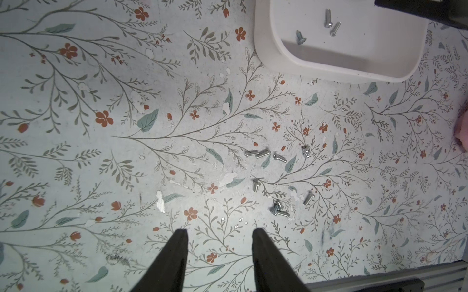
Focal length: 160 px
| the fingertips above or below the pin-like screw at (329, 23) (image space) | below |
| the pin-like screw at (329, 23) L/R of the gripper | right |
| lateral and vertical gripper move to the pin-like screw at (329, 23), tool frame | right 0.16 m and up 0.13 m |
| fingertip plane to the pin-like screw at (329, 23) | 0.24 m |
